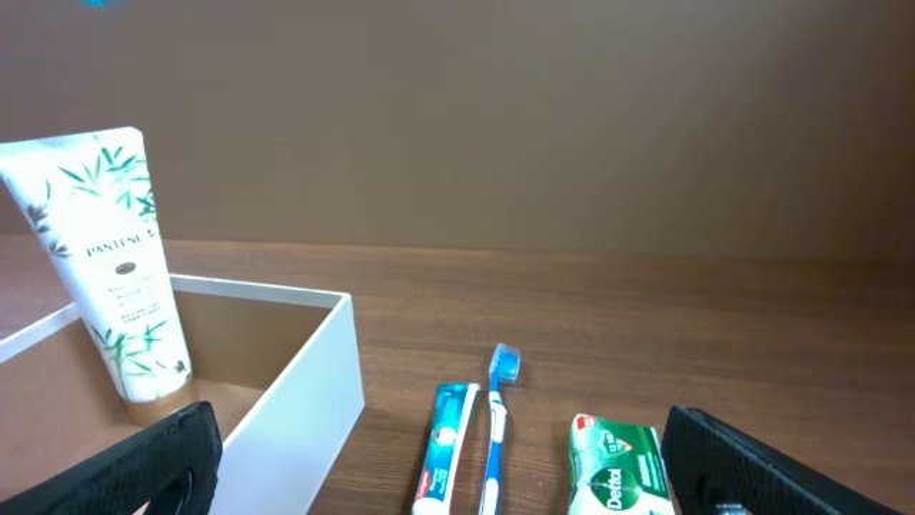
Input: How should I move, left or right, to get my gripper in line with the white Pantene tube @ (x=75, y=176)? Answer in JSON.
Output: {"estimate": "left"}
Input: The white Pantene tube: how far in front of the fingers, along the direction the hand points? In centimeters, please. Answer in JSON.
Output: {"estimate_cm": 19.7}
